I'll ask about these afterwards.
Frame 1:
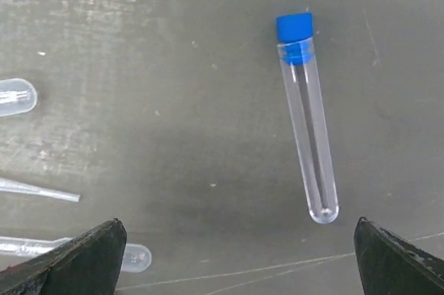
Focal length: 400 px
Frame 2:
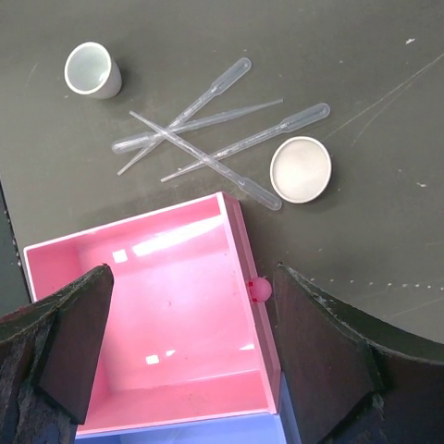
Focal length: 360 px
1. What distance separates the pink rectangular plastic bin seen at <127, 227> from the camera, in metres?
Looks like 0.29 m.
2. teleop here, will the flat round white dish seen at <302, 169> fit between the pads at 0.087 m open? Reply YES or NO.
YES.
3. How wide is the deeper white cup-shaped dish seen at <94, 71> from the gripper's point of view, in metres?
About 0.05 m, judging by the image.
